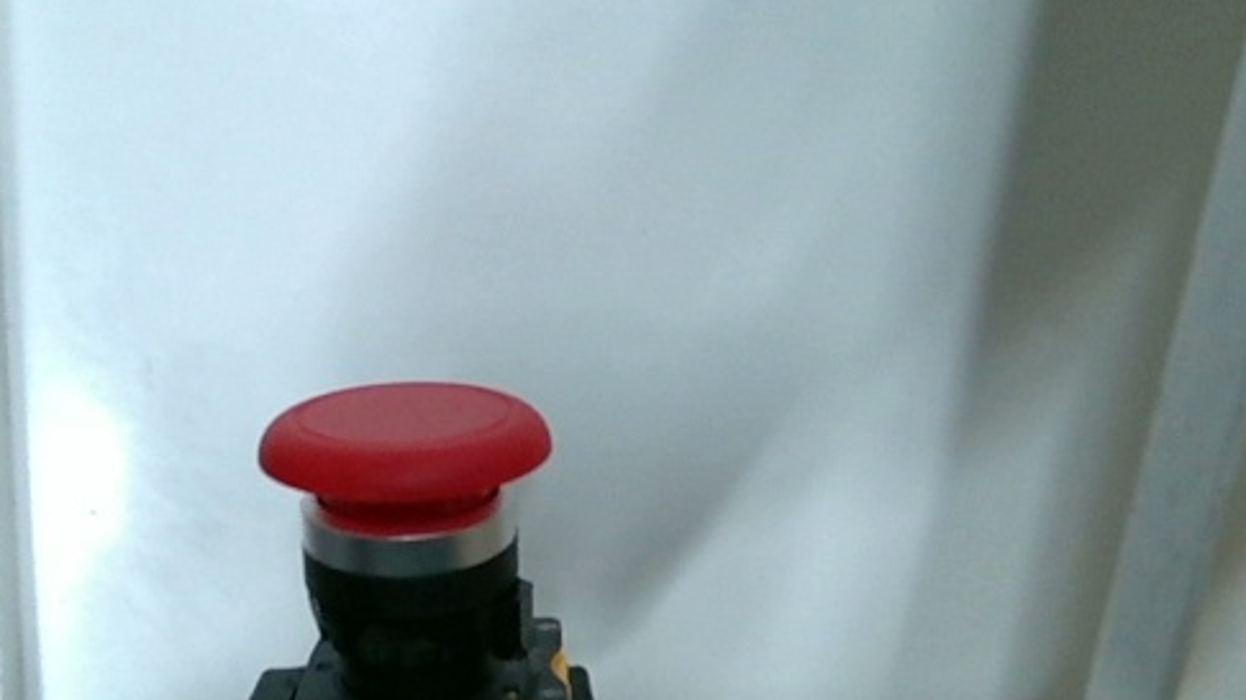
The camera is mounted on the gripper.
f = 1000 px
Query: How much length does the red button have?
Result: 1.5 inches, roughly.
Query: How far back from the lens is the red button?
Result: The depth is 5.0 inches.
